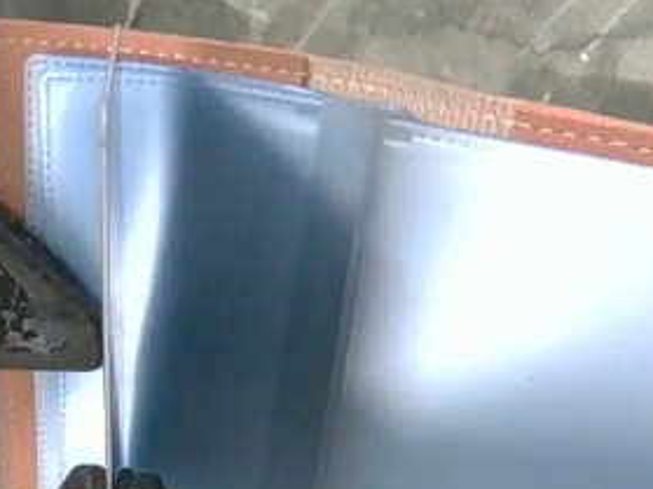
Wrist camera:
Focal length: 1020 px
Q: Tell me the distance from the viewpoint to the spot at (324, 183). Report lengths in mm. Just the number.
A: 154
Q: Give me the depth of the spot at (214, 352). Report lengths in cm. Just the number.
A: 17.2
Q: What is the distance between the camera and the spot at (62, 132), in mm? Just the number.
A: 173
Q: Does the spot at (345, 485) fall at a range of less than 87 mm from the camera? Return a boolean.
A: false
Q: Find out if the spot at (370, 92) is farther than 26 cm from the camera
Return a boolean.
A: false
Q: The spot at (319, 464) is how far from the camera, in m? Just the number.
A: 0.162
